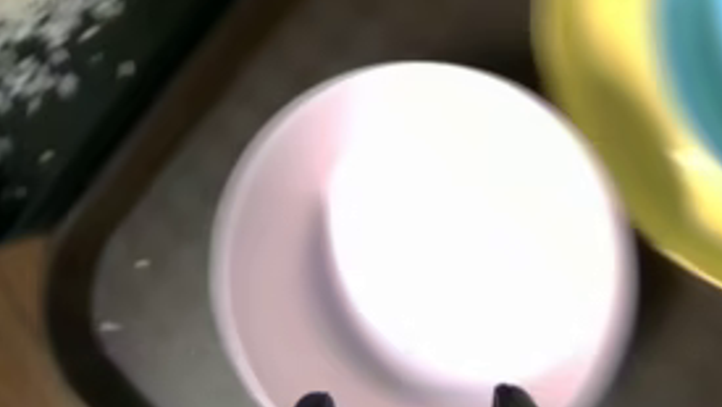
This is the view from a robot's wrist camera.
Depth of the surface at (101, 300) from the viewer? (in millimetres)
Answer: 326 mm from the camera.
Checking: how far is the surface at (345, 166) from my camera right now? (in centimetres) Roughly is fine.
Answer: Its depth is about 29 cm.
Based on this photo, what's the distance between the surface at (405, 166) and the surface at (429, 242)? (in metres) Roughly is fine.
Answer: approx 0.03 m
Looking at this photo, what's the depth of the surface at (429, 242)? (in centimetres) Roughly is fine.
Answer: About 29 cm.
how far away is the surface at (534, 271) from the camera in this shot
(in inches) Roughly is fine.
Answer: 11 in, roughly.
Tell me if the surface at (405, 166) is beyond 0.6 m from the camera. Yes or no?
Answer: no
